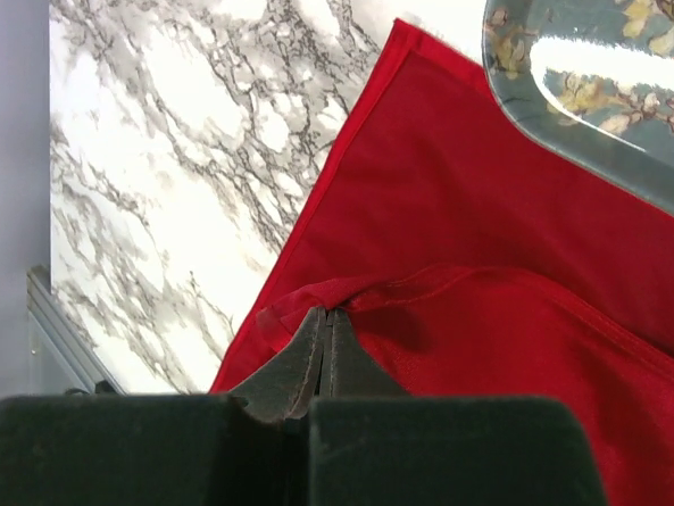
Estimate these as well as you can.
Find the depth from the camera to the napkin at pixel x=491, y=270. about 19.9 cm
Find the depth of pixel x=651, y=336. about 16.8 cm
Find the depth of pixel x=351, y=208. about 23.8 cm
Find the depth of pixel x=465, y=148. about 19.1 cm
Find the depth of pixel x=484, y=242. about 20.0 cm
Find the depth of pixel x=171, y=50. about 30.6 cm
